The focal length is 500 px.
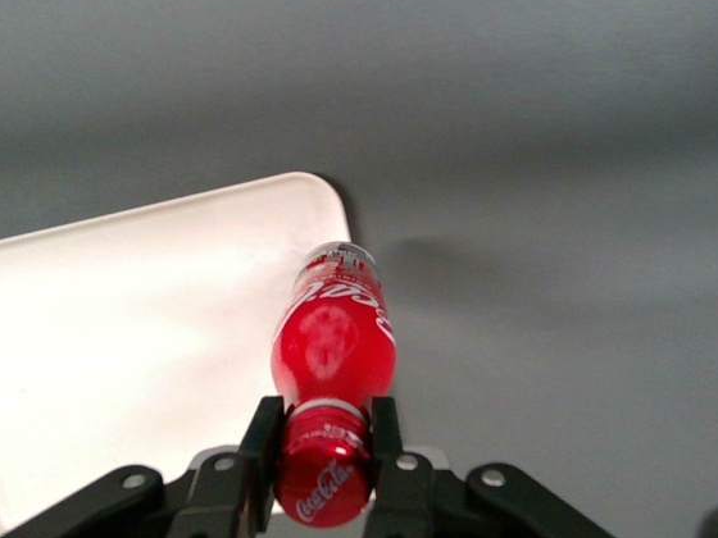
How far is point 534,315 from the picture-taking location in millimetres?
374

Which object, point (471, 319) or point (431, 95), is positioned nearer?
point (431, 95)

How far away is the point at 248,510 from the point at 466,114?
31.4cm

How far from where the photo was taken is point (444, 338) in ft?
1.250

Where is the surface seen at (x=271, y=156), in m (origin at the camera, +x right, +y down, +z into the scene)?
(-0.066, -0.085, 0.369)

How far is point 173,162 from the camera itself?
0.375 m

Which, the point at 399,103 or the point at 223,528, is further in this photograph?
the point at 399,103

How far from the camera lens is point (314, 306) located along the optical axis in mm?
185

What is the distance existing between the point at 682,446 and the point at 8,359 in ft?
1.793

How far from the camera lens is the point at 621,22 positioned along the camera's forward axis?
339mm

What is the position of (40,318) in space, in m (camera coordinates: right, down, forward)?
(-0.263, 0.041, 0.402)

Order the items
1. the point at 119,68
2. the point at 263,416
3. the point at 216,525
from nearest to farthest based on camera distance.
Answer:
the point at 216,525
the point at 263,416
the point at 119,68

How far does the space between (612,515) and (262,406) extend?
1.224 ft

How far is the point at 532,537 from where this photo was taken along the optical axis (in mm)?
88

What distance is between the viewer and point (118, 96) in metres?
0.370

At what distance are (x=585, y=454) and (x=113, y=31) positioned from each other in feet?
1.594

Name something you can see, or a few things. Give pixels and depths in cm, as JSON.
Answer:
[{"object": "tray", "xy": [103, 331], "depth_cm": 39.9}]

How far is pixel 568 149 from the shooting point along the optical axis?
1.160 ft
